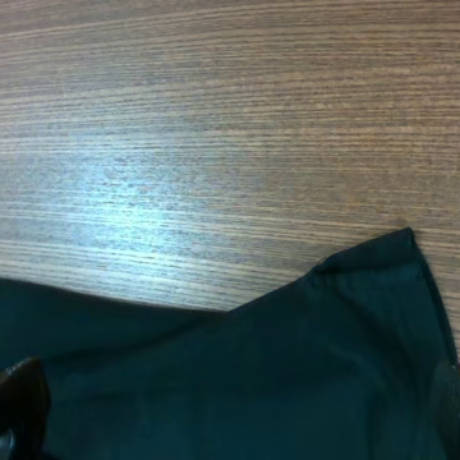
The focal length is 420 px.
(1) From fingertips to the fabric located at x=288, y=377, what's the distance (millimeters)? No need to be exact.
Solution: 107 mm
